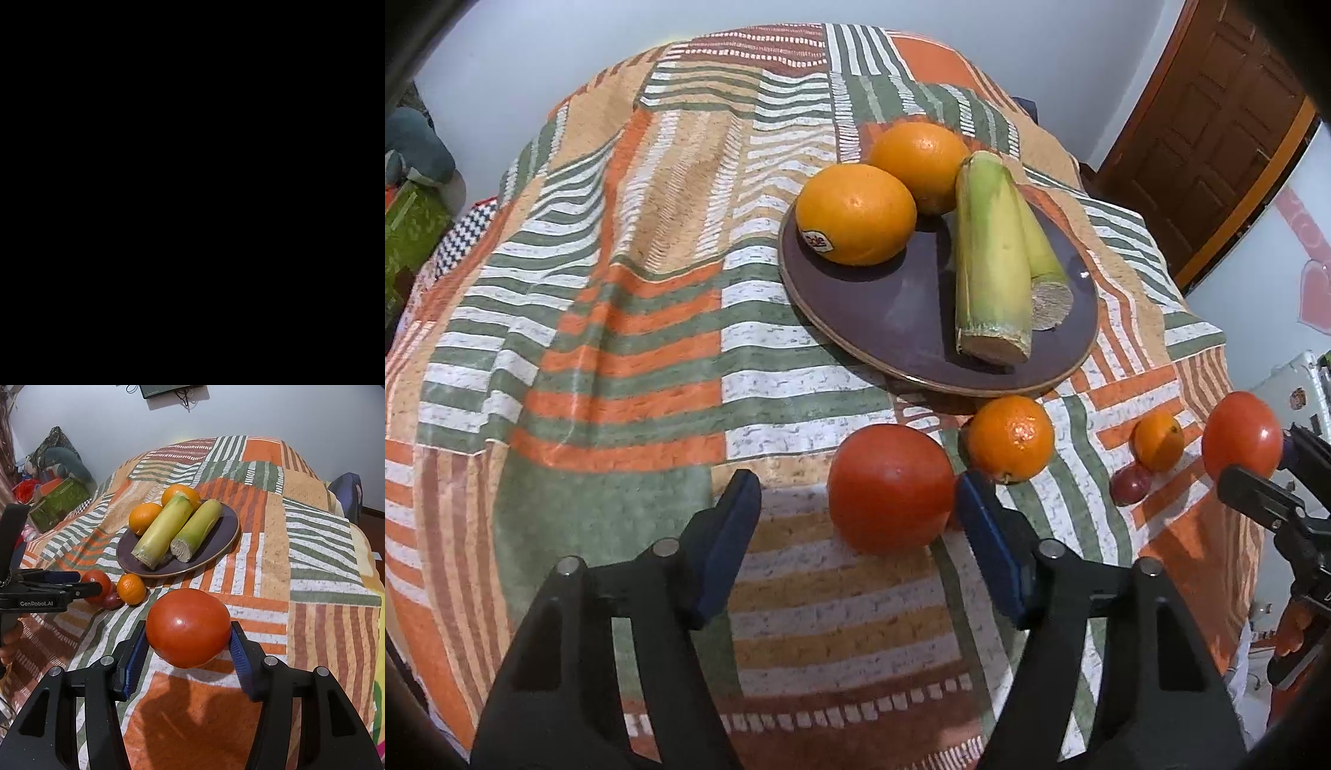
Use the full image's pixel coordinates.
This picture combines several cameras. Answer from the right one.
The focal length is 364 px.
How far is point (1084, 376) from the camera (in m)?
0.174
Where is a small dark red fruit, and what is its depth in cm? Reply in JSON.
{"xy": [1131, 484], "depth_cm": 13.6}
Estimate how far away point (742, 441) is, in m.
0.143
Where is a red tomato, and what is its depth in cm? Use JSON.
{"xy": [891, 488], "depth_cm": 10.8}
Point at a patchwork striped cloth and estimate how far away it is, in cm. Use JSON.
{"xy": [620, 331], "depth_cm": 16.0}
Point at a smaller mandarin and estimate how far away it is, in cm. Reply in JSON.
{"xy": [1159, 442], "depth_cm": 14.7}
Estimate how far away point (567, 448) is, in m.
0.127
